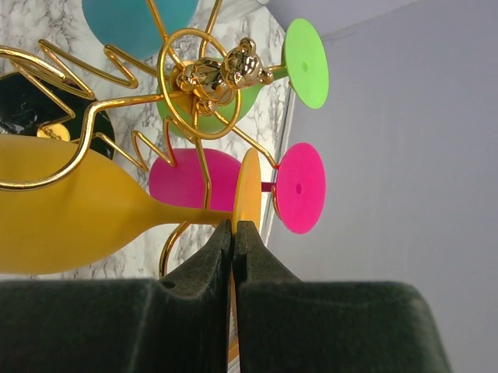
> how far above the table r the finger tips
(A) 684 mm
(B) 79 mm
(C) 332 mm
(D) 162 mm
(C) 332 mm
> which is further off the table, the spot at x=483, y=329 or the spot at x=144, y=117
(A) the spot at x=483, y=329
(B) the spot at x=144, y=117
(A) the spot at x=483, y=329
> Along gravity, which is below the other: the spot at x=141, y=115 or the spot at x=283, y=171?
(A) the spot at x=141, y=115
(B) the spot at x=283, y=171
(A) the spot at x=141, y=115
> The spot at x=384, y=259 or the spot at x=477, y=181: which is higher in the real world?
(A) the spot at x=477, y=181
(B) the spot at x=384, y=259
(A) the spot at x=477, y=181
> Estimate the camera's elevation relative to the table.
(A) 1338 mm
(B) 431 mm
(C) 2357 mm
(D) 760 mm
(B) 431 mm
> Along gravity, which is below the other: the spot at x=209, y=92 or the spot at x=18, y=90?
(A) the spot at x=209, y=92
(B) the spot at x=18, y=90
(B) the spot at x=18, y=90
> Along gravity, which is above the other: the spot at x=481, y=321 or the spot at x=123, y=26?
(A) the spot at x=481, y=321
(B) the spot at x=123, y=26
(A) the spot at x=481, y=321
